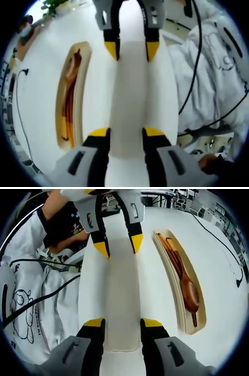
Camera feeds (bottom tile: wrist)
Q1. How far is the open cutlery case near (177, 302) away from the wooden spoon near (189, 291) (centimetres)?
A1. approx 3.1 centimetres

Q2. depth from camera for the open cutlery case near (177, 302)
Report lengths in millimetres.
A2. 120 millimetres.

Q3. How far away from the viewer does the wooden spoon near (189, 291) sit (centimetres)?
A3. The wooden spoon near (189, 291) sits about 10.2 centimetres away.

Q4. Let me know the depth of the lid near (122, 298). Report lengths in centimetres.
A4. The depth is 13.6 centimetres.

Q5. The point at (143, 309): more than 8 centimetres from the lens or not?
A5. Yes.

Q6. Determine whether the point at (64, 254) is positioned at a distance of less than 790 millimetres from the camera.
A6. Yes.

